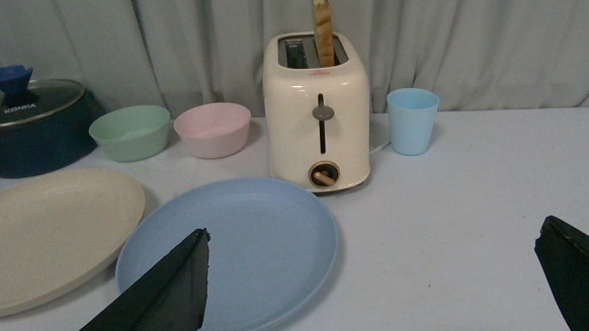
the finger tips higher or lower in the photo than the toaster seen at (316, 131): lower
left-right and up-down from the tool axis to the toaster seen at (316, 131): left: 1.9 cm; down: 15.9 cm
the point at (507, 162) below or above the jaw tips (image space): above
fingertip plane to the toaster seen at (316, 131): 34.1 cm
